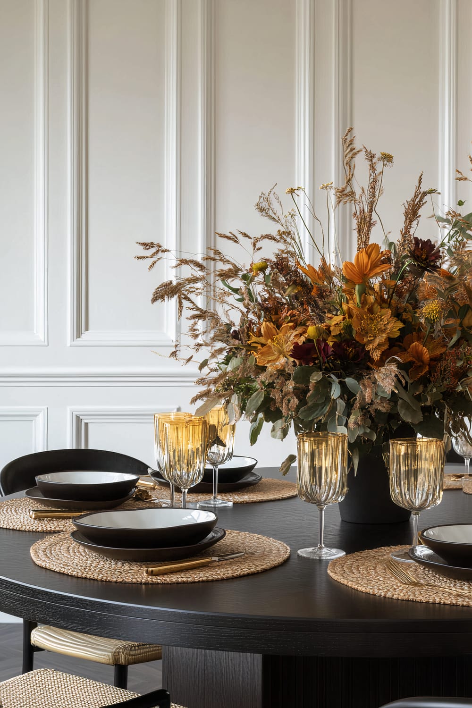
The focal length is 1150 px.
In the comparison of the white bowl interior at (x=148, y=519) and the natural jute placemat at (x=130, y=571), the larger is the natural jute placemat.
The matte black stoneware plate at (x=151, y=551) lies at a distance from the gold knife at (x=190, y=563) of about 0.06 m.
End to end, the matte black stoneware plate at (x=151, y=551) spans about 0.22 m.
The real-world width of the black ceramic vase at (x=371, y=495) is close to 0.12 m.
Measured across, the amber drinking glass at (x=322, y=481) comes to 0.07 m.
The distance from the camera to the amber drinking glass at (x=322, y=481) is 1.70 m.
